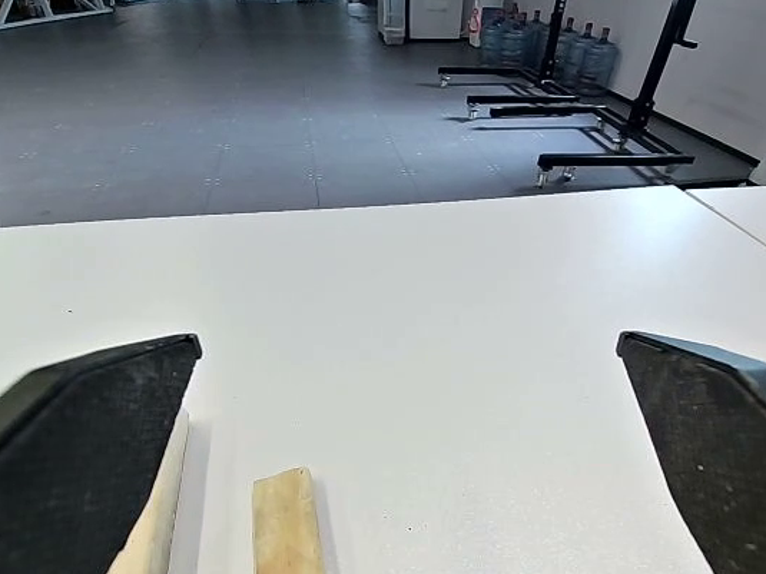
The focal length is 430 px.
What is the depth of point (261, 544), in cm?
18.3
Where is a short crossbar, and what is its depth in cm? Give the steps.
Position in the image: (292, 561)
Edge pixels: (254, 559), (322, 556)
Apparent size = √((322 - 254)² + (559 - 556)²) = 68 px
Real size ≈ 2.7 cm
Distance from the camera = focal length × real size / apparent size = 430 × 2.7 / 68 = 17.1 cm
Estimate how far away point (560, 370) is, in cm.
26.8
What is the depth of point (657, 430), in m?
0.084
